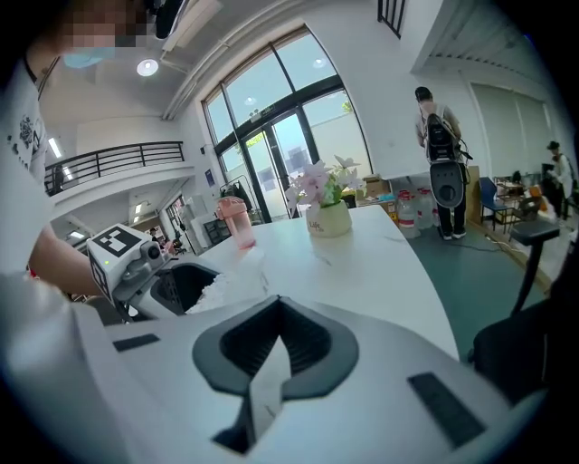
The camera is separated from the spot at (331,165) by 8 ft.
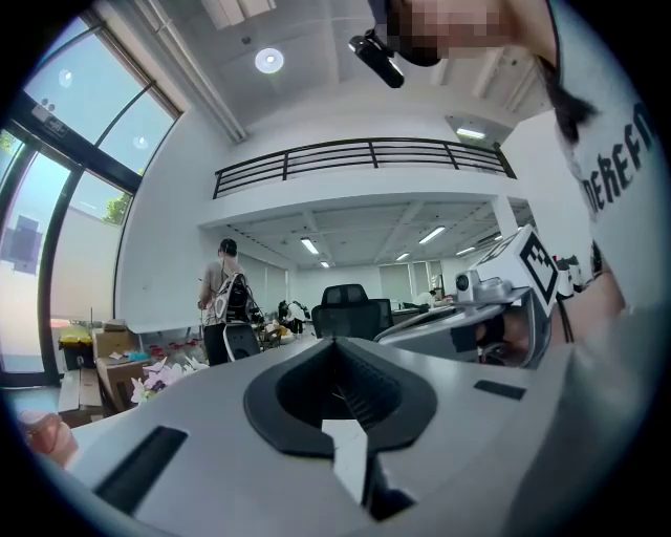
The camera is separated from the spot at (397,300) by 15 ft.
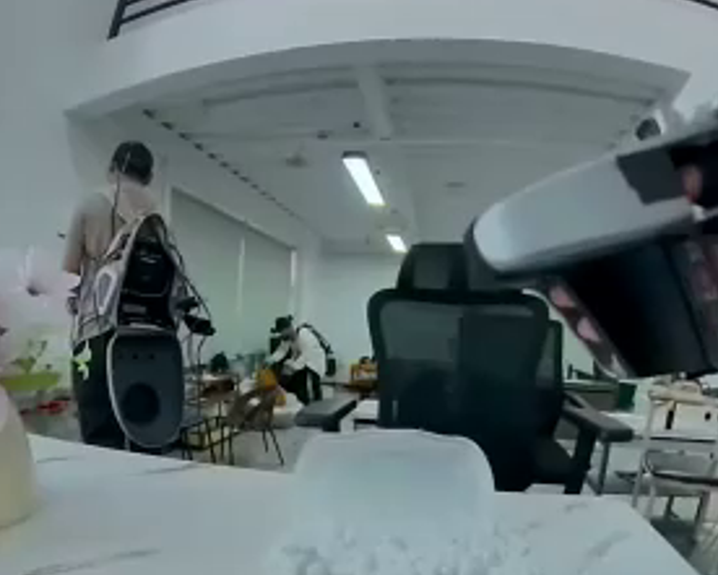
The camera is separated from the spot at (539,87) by 8 ft.
